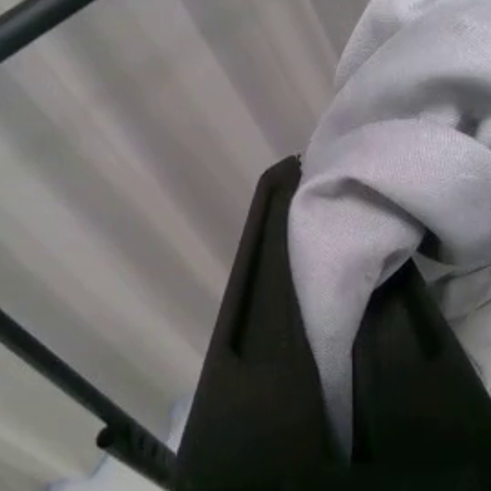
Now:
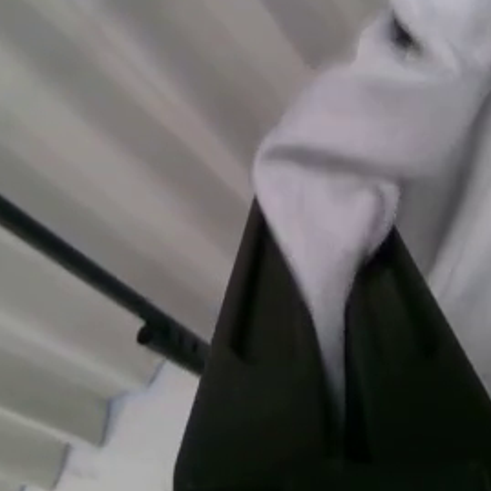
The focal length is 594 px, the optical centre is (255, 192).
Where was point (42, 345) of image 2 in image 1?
out of view
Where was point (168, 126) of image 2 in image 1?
[141, 211]
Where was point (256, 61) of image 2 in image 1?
[233, 155]
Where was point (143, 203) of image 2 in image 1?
[107, 284]
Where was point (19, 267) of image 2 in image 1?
out of view
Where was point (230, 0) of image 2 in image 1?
[214, 98]
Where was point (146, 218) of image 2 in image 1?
[109, 299]
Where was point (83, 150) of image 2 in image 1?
[53, 228]
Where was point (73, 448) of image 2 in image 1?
out of view
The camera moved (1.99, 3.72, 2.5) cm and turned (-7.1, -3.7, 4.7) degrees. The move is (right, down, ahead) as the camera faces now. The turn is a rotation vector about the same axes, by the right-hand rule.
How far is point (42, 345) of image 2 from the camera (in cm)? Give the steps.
Match in image 1: out of view, so can't triangulate
Estimated depth ≈ 135.3 cm
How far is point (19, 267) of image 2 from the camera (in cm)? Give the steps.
Match in image 1: out of view, so can't triangulate
Estimated depth ≈ 121.7 cm
